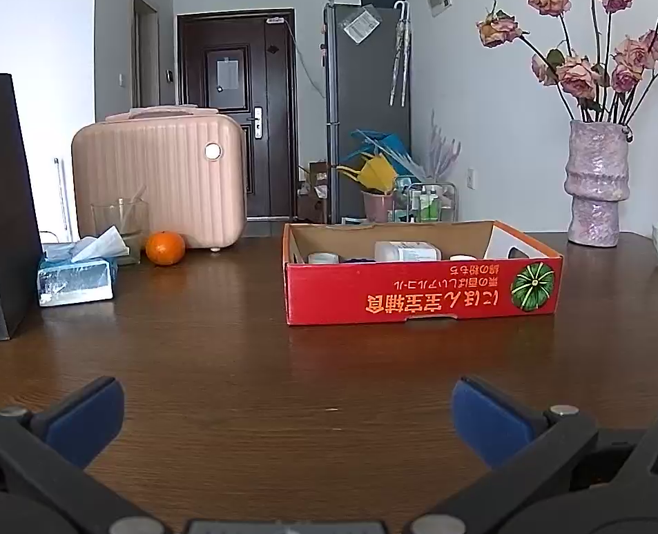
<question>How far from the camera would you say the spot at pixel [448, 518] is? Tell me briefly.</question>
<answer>It's roughly 0.06 m from the lens.</answer>
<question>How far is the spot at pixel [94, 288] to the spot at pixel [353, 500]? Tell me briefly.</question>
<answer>Just about 0.47 m.</answer>
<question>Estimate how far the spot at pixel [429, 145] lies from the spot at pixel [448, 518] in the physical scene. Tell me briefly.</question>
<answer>Roughly 3.03 m.</answer>
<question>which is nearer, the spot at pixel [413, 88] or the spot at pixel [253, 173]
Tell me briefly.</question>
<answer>The spot at pixel [413, 88].</answer>
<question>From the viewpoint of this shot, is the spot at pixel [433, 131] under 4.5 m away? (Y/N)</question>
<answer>Y</answer>
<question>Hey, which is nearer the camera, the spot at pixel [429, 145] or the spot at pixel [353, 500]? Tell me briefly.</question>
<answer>That's the spot at pixel [353, 500].</answer>
